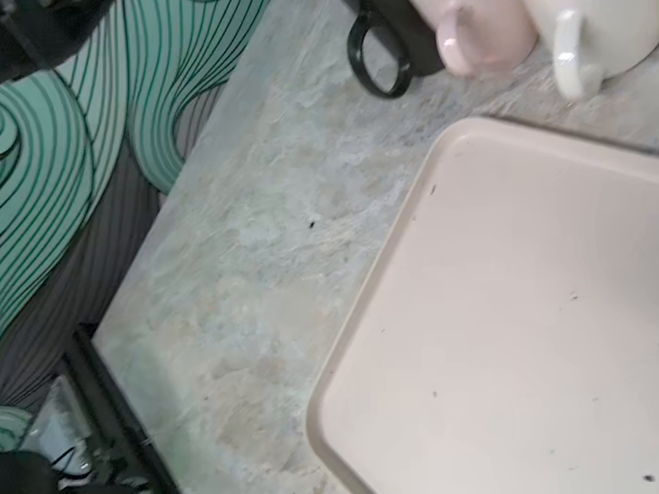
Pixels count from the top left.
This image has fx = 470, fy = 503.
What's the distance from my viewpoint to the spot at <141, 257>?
676 mm

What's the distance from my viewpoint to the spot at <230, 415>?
455 mm

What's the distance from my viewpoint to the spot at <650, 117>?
265 mm

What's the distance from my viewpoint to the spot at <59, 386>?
690 mm

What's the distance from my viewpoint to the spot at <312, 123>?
516 mm

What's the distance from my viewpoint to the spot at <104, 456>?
551 mm

